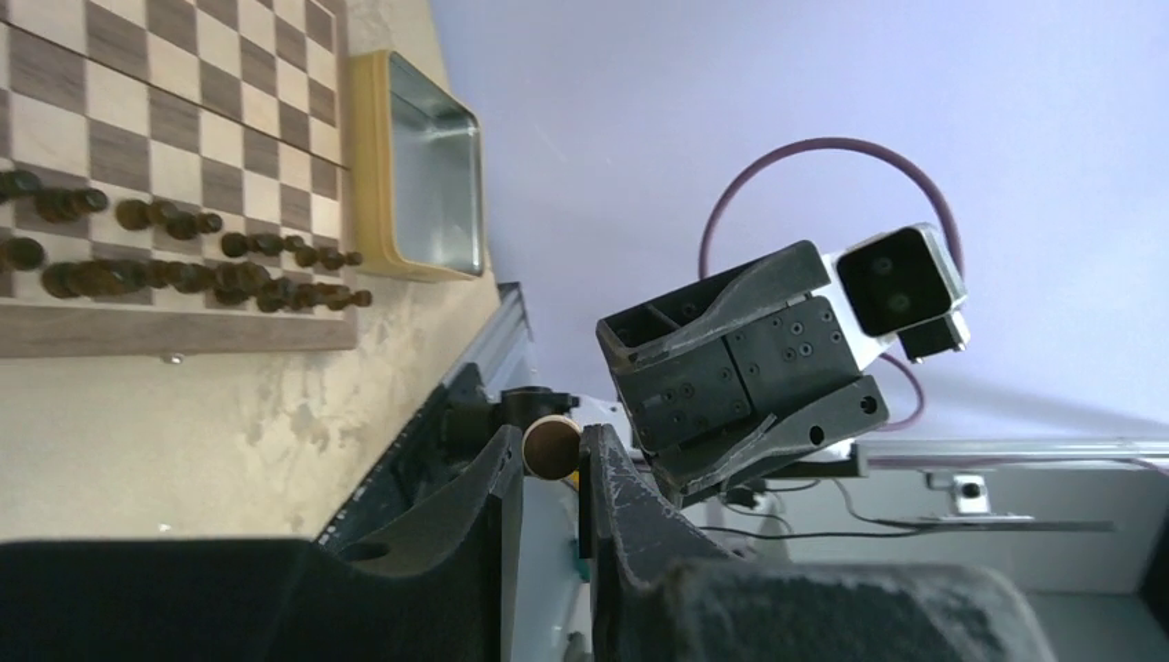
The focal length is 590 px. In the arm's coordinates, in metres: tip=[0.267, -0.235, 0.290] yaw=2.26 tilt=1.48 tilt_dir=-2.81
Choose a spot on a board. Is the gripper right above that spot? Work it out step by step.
Board: at (173, 97)
Where the gripper would land: left of the image
Gap right in the image ≈ 0.047 m
Gap up in the image ≈ 0.213 m
Image right, in the arm's axes = (cos(yaw), sin(yaw)) = (cos(2.26), sin(2.26)) = (-0.636, 0.772)
Image up, in the arm's axes = (-sin(yaw), cos(yaw)) = (-0.772, -0.636)
Move = gap right × image right + gap up × image up = 0.047 × (-0.636, 0.772) + 0.213 × (-0.772, -0.636) = (-0.194, -0.099) m
New position = tip + move = (0.267, -0.235) + (-0.194, -0.099) = (0.073, -0.334) m
Length of the move = √((-0.194)² + (-0.099)²) = 0.218 m
Lined up (within 0.02 m)? 0.218 ≥ 0.02, so no
